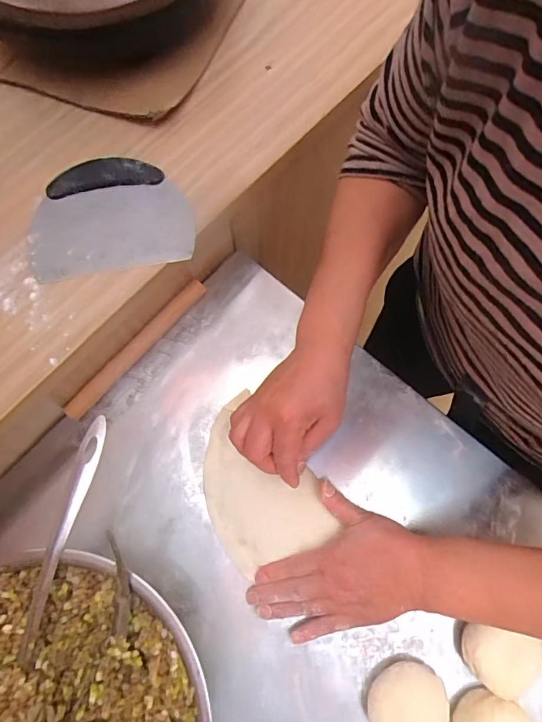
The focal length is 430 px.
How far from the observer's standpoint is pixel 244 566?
0.407 meters

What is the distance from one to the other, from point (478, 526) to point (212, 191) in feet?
1.395

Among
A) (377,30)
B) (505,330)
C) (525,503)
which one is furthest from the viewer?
(377,30)

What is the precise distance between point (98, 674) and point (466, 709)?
12.60 inches

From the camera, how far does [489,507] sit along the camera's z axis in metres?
0.428

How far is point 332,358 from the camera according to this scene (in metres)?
0.372

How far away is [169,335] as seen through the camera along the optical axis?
1.586ft

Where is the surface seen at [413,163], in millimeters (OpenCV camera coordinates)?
(119, -166, 358)

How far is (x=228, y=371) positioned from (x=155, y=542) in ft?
0.612

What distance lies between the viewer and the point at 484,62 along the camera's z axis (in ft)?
0.707

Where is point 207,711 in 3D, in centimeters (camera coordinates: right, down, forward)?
(-4.7, 25.5, 31.1)

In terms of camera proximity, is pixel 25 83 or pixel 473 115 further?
pixel 25 83

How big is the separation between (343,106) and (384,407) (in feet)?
1.113

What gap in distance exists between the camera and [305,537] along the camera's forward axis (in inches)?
15.97

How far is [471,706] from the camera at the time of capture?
0.363 meters

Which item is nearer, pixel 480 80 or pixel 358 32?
pixel 480 80

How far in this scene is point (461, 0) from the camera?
218 millimetres

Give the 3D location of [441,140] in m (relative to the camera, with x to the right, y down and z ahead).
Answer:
(0.107, -0.138, 0.268)

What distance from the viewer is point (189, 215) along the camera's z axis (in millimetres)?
419

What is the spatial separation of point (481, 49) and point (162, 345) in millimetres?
376

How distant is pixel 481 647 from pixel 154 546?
306mm

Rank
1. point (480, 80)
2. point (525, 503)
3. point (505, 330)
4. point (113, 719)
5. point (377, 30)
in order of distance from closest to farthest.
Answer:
point (480, 80), point (505, 330), point (113, 719), point (525, 503), point (377, 30)

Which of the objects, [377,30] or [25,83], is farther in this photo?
[377,30]
